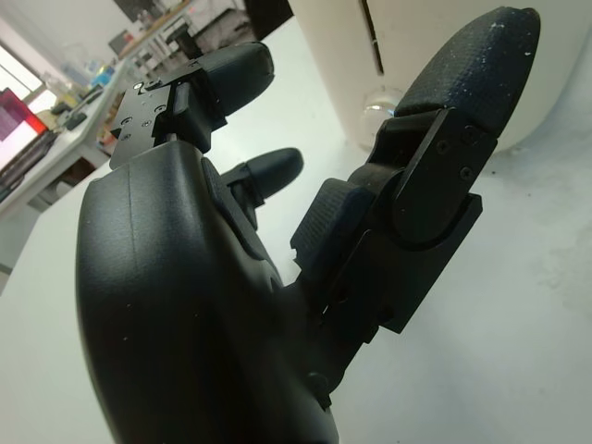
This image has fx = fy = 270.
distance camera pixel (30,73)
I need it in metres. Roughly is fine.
Around 2.73 metres.
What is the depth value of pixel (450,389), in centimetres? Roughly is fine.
Around 13 centimetres.
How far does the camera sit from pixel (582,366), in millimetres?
Roughly 114 millimetres from the viewpoint.
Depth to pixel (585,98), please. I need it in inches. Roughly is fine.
Pixel (585,98) sits about 7 inches away.
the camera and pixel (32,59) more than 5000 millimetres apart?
no
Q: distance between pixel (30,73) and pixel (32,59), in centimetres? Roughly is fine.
Around 15 centimetres.
